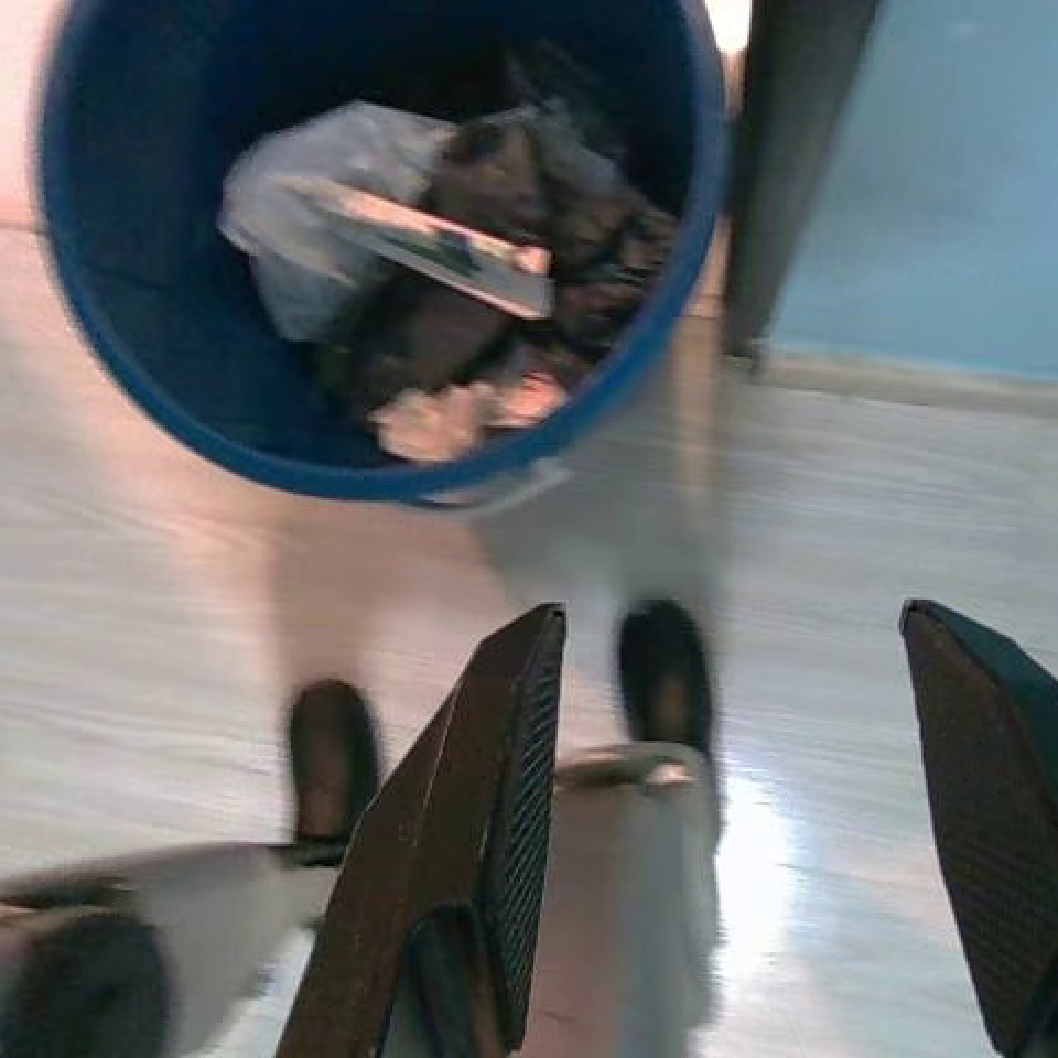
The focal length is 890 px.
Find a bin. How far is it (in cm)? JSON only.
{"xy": [164, 87], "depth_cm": 41.7}
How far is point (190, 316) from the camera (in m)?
0.440
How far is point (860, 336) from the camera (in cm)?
52.0
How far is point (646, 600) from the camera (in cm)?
65.1
